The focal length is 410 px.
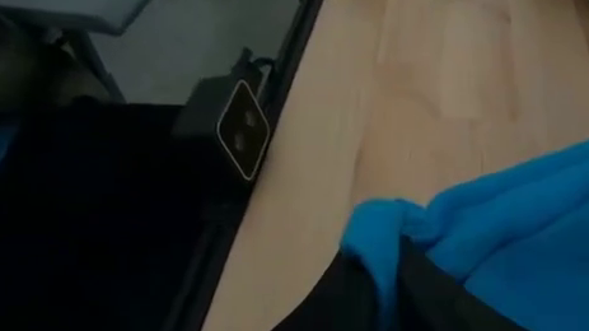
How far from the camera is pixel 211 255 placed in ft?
0.71

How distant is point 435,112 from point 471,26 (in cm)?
9.4

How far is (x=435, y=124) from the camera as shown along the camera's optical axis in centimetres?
24.1

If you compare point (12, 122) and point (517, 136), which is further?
point (12, 122)

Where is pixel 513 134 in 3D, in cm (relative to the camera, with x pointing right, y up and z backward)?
(12.4, 1.8, -22.3)

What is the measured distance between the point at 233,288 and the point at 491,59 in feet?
0.71

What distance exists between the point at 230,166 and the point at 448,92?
14.4cm

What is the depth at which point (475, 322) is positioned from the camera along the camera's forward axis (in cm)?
5.9

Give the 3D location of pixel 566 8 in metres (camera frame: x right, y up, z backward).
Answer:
(0.197, 0.114, -0.283)

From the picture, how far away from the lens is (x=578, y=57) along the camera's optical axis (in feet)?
0.82

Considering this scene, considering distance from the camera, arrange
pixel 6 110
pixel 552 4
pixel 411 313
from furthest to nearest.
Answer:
pixel 6 110, pixel 552 4, pixel 411 313

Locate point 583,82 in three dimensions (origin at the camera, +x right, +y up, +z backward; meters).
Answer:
(0.176, 0.051, -0.235)

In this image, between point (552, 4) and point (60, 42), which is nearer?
point (552, 4)

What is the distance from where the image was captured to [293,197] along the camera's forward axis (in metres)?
0.23

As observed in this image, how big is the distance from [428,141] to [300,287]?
0.361ft

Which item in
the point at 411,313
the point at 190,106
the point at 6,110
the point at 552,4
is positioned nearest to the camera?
the point at 411,313

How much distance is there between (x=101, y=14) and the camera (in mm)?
581

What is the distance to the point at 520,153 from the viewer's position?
0.21 metres

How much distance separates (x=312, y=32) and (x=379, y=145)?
13.6 cm

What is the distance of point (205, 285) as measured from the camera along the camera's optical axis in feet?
0.68

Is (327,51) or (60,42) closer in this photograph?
(327,51)

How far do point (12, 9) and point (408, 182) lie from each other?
26.89 inches

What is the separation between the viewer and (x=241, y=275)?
8.07 inches
